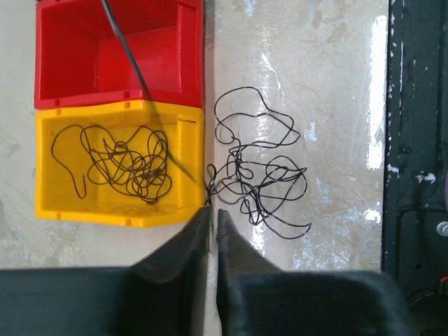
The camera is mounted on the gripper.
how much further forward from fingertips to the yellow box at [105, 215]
2.6 inches
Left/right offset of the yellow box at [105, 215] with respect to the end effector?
left: 4.5 inches
